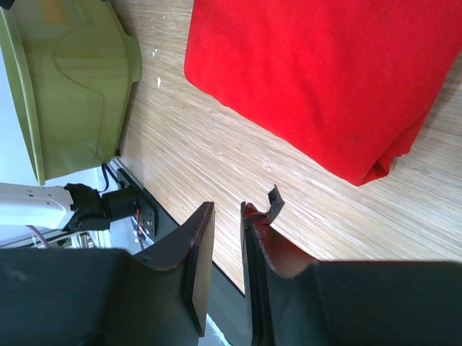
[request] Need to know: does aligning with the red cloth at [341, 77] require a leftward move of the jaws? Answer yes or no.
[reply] No
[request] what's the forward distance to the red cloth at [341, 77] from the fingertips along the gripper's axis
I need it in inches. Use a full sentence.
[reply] The fingertips would draw even with the red cloth at [341, 77] after a forward move of 3.0 inches.
